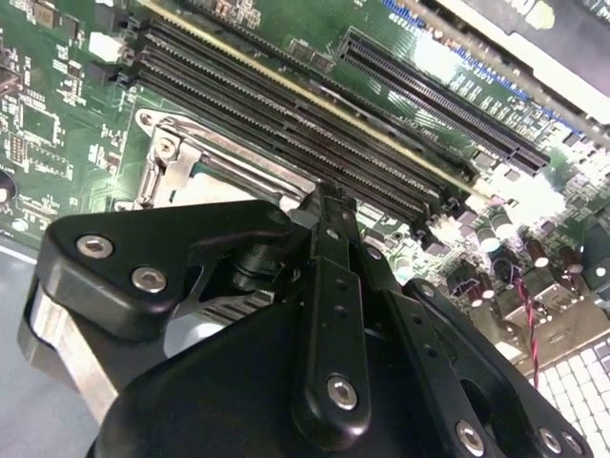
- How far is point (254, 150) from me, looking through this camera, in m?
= 0.163
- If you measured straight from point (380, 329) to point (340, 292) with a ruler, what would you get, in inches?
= 0.6
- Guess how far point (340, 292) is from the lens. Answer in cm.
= 8.8
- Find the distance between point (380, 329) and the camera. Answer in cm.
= 9.4
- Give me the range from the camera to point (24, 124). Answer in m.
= 0.171
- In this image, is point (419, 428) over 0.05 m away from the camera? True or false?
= True
